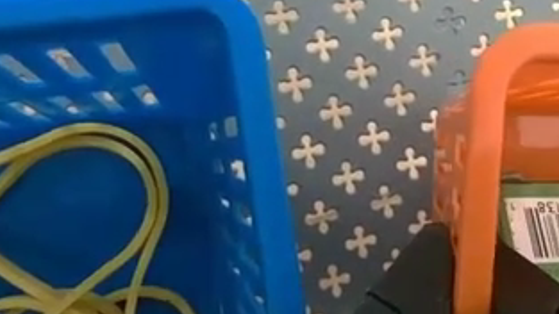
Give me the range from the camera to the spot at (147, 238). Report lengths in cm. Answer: 13 cm
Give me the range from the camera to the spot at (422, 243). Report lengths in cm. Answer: 9 cm
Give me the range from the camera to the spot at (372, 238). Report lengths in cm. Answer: 14 cm
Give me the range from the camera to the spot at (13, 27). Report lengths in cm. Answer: 8 cm
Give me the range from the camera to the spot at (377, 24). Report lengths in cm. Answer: 14 cm
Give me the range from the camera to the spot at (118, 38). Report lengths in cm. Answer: 8 cm
